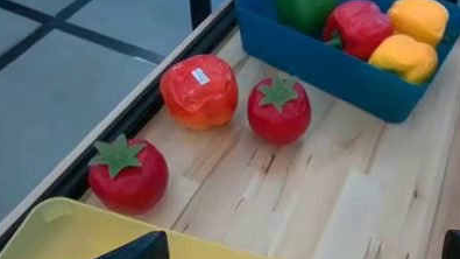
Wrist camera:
[request] Turn the image upside down: which of the green calyx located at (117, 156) or the red tomato located at (280, 110) would now appear lower?
A. the green calyx
B. the red tomato
[reply] B
[request] Of the red tomato located at (280, 110) and the green calyx, how many sit further right in the photo than the green calyx: none or one?
A. one
B. none
[reply] A
[request] Which side of the red tomato located at (280, 110) is the green calyx not on, right or left?
A. right
B. left
[reply] A
[request] Which side border of the image, left or right, has more space between it and the blue bin located at (367, 86)?
A. right
B. left
[reply] B
